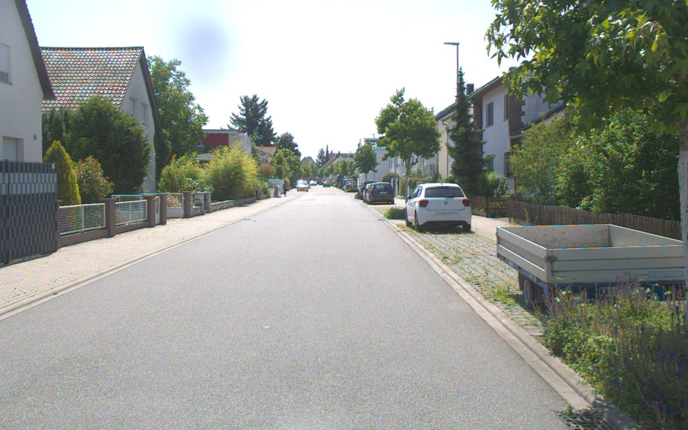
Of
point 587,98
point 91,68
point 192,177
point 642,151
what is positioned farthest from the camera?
point 192,177

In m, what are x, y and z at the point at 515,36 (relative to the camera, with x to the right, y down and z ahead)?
(1.49, -1.47, 6.08)

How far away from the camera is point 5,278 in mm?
11246

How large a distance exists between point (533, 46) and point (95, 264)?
979cm

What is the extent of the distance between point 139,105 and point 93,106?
28.4ft

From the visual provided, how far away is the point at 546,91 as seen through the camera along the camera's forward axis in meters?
6.22

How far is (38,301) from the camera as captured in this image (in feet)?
31.2

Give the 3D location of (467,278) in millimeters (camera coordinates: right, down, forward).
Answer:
(1968, 966, 11299)

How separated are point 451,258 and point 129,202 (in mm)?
15189

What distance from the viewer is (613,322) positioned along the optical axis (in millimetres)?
5894

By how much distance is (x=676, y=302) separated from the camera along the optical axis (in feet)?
21.3

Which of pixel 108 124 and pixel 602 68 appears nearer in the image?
pixel 602 68

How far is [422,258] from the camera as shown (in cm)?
1443

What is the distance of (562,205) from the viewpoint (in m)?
19.8

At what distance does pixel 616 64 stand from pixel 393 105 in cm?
2624

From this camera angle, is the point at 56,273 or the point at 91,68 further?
the point at 91,68

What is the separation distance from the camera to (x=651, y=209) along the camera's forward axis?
1641 cm

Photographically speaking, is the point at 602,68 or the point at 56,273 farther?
the point at 56,273

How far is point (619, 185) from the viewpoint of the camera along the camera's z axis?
16440mm

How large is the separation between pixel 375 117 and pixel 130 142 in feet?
35.3

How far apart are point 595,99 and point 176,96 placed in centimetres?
4367

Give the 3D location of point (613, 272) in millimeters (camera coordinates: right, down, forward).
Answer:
(2724, 556, 7154)

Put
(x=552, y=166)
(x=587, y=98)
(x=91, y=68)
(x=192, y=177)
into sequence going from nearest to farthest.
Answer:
(x=587, y=98), (x=552, y=166), (x=91, y=68), (x=192, y=177)
